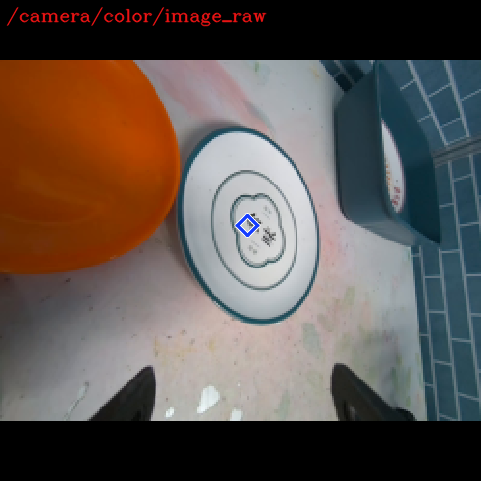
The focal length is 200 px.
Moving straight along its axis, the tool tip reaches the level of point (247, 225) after 13.9 centimetres.
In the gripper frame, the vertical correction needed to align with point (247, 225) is 2.1 centimetres up.
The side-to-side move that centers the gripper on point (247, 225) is 0.8 centimetres right.
